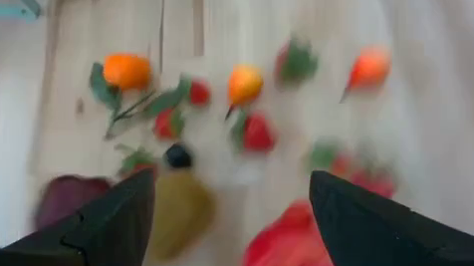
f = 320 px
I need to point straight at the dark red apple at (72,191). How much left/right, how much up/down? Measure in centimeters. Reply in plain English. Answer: 10.5 centimetres to the left and 6.7 centimetres down to line up with the dark red apple at (72,191).
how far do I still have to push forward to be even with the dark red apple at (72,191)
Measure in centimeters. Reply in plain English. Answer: Close to 10.3 centimetres.
